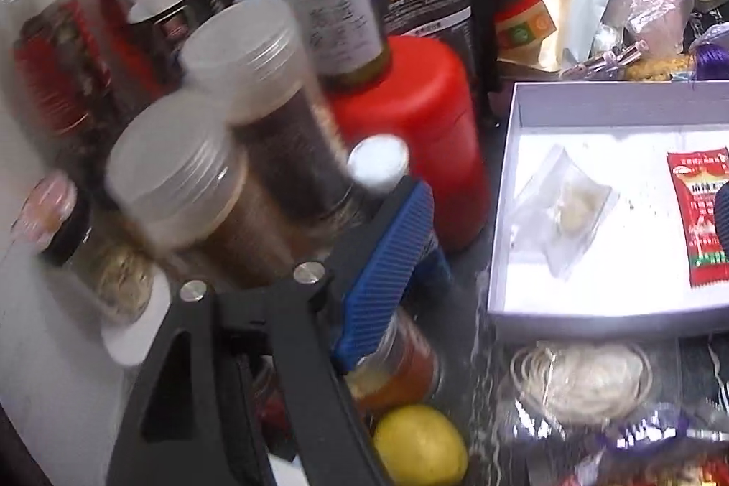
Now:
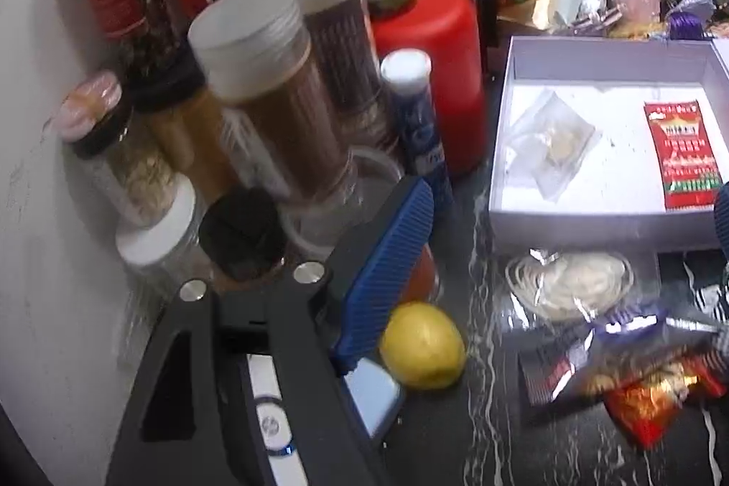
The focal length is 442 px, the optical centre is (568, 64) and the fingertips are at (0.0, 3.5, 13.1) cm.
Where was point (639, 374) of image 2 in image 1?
[654, 480]
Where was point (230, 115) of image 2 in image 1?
[172, 256]
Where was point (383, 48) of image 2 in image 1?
[352, 135]
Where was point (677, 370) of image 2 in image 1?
[695, 475]
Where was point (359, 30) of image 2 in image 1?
[312, 132]
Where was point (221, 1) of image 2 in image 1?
[141, 118]
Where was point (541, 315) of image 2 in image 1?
[550, 418]
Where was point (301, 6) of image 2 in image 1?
[232, 120]
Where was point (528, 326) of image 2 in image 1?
[535, 436]
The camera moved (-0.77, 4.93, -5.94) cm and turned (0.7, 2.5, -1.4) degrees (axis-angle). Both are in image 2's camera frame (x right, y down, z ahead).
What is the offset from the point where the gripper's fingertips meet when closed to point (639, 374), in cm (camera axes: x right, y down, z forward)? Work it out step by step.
In image 1: (654, 480)
Lens distortion: too large to triangulate
Depth: about 22.2 cm
Right of the camera: about 4.4 cm
Down from the camera: about 19.2 cm
Offset = (right, down, depth) - fingertips = (4.4, 19.2, 22.2) - (0.0, 3.5, 13.1) = (4.4, 15.7, 9.1) cm
Is that point where the fingertips would close? no
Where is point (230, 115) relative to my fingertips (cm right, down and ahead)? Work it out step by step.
In image 1: (172, 256)
Lens distortion: too large to triangulate
Depth: about 15.9 cm
Right of the camera: about -15.6 cm
Down from the camera: about 2.3 cm
Offset = (right, down, depth) - fingertips = (-15.6, 2.3, 15.9) - (0.0, 3.5, 13.1) = (-15.6, -1.2, 2.8) cm
Is that point where the fingertips would close? no
